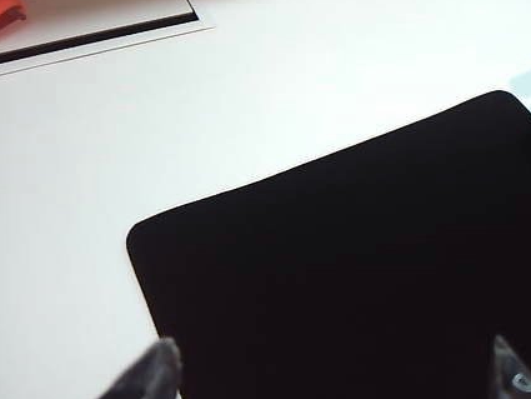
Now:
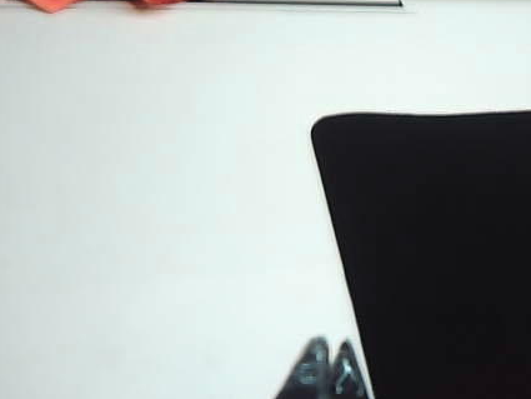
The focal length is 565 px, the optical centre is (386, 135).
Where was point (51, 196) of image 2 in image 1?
out of view
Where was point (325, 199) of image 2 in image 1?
[156, 330]
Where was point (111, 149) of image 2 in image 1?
out of view
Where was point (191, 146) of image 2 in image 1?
[4, 303]
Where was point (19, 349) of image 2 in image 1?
out of view
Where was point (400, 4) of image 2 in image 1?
[194, 16]
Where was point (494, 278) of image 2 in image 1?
[319, 373]
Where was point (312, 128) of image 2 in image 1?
[127, 241]
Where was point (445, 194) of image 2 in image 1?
[269, 287]
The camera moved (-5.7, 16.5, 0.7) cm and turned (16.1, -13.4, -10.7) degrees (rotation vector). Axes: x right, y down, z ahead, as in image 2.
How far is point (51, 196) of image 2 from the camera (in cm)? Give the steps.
Match in image 1: out of view, so can't triangulate
Depth by eye ≈ 31.8 cm
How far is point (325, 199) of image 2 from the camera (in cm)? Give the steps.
Match in image 1: (156, 330)
Lens distortion: small
With the camera's turn undone = (156, 330) rotated by (-16.1, 13.4, 10.7) degrees = (231, 468)
Disparity in y = 468 - 199 = 269 px
Pixels from centre = 468 - 135 = 333 px
Depth = (focal length * move down - pixels from centre * move ahead) / disparity = (565 * 16.5 - 333 * 0.7) / 269 = (9322.5 - 233.1) / 269 = 9089.4 / 269 = 33.8 cm
